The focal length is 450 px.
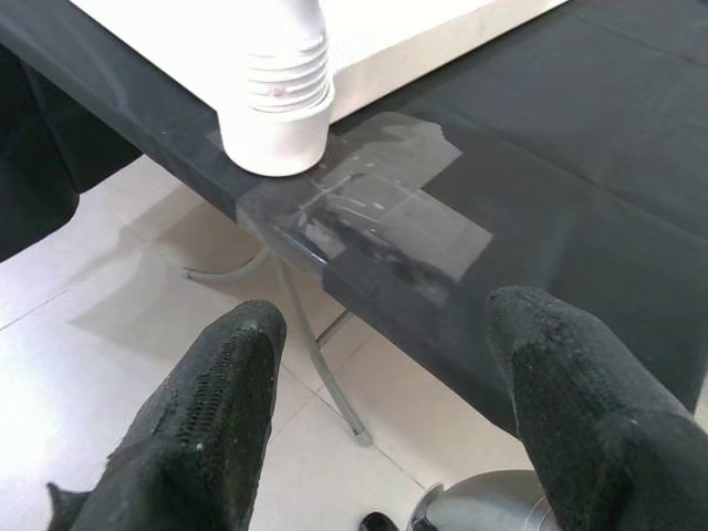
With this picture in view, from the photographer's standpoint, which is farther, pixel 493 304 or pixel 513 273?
pixel 513 273

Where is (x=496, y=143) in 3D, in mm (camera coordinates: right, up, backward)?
(94, 84, -316)

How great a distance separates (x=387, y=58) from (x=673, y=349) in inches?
9.42

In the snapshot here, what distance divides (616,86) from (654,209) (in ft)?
0.514

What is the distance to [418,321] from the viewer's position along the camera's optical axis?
22.1cm

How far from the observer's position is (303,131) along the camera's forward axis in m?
0.246

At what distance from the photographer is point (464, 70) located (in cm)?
36.8

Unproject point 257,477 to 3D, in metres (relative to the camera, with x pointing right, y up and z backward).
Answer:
(-0.018, -0.038, -0.080)

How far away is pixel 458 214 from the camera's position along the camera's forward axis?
269 millimetres

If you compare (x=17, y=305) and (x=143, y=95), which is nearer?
(x=143, y=95)

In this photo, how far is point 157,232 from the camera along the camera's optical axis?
103.3 cm

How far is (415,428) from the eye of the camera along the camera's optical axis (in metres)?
0.887

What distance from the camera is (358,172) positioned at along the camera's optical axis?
0.921ft

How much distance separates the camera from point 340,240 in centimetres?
24.6

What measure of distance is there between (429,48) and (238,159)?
0.555 ft

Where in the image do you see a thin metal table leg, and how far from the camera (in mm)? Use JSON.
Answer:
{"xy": [322, 364], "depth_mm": 857}

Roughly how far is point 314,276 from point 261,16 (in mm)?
125

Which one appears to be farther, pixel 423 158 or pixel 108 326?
pixel 108 326
